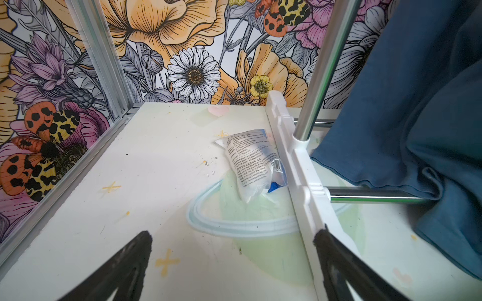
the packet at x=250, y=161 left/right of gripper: Right
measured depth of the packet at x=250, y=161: 9.6 inches
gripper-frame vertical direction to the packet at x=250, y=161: Down
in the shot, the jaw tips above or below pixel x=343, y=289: Above
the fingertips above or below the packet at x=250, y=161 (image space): Below
